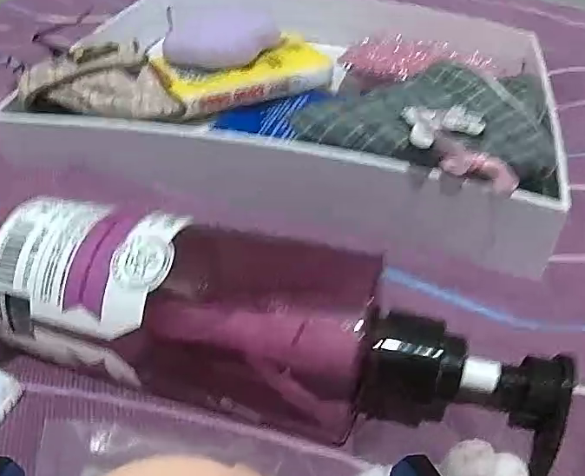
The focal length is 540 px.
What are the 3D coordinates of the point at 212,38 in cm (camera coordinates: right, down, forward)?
(-4.1, -11.3, 28.3)

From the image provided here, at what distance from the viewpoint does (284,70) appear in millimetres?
277

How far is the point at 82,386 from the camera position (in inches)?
5.87

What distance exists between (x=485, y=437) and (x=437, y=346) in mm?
33

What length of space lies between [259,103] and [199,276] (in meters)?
0.170

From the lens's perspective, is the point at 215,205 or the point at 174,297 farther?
the point at 215,205

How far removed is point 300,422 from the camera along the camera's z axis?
0.428ft

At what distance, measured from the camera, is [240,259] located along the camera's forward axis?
0.139 m

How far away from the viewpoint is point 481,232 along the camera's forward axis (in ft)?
0.613

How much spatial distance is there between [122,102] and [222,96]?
6.5cm

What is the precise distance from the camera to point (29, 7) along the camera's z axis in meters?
0.389

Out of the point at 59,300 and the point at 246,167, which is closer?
the point at 59,300

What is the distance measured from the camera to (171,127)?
20.5cm

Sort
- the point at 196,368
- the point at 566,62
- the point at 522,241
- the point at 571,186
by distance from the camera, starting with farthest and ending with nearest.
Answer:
1. the point at 566,62
2. the point at 571,186
3. the point at 522,241
4. the point at 196,368

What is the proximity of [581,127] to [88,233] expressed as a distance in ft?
0.870

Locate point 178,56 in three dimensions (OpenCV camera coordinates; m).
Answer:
(-0.061, -0.104, 0.285)

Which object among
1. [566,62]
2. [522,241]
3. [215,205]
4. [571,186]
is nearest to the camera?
[522,241]

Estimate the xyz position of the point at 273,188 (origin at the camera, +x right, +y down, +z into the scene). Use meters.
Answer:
(-0.007, -0.019, 0.204)

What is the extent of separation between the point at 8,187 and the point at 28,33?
17.9cm

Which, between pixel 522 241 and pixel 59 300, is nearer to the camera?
pixel 59 300

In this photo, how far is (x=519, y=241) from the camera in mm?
184

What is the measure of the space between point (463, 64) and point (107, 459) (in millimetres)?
196

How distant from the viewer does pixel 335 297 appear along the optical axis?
5.08 inches
